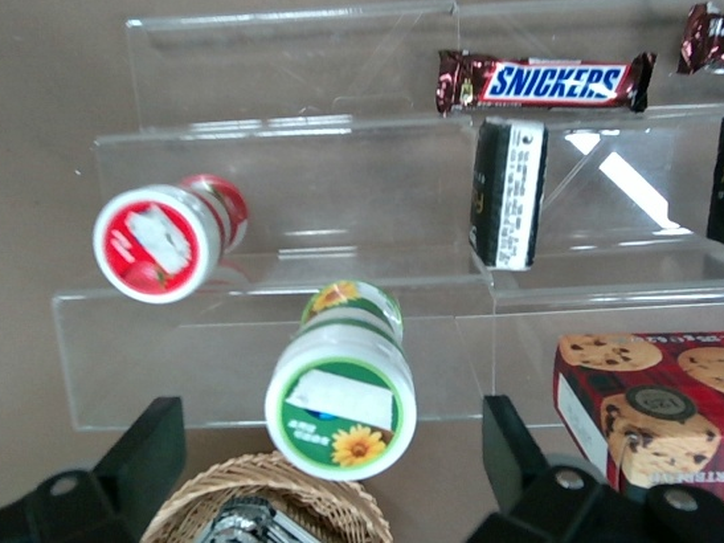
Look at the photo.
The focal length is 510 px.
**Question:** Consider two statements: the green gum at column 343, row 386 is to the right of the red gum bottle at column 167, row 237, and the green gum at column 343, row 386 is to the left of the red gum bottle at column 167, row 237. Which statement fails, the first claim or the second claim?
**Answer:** the second claim

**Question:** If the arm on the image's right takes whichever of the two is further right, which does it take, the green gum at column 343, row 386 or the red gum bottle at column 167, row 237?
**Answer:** the green gum

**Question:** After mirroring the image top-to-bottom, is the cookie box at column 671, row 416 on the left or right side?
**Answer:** right

